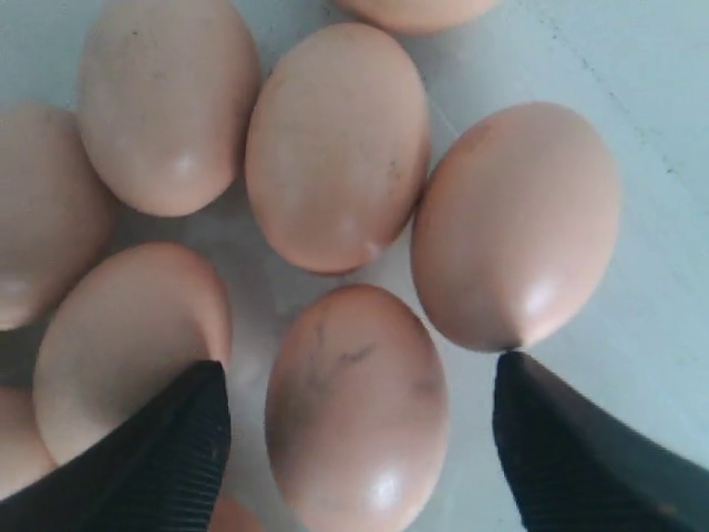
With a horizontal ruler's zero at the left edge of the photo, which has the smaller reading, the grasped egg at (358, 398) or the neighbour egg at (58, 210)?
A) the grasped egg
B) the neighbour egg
B
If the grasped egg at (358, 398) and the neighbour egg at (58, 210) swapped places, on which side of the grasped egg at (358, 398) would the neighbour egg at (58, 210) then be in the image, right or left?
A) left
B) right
B
